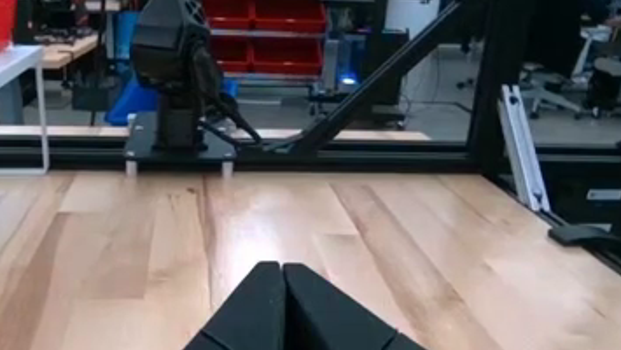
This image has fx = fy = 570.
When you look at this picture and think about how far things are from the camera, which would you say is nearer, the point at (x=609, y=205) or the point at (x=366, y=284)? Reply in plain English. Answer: Of the point at (x=609, y=205) and the point at (x=366, y=284), the camera is closer to the point at (x=366, y=284).
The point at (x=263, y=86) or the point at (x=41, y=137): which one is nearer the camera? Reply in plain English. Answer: Looking at the point at (x=263, y=86) and the point at (x=41, y=137), the camera sits closer to the point at (x=41, y=137).
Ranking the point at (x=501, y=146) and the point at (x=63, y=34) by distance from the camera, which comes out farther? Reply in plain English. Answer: Checking the point at (x=501, y=146) against the point at (x=63, y=34), the farther from the camera turns out to be the point at (x=63, y=34).
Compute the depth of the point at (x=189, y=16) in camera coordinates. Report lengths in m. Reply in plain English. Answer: The depth of the point at (x=189, y=16) is 0.586 metres.
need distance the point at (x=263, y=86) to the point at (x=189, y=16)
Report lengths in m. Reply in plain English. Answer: The distance of the point at (x=263, y=86) from the point at (x=189, y=16) is about 3.211 metres.
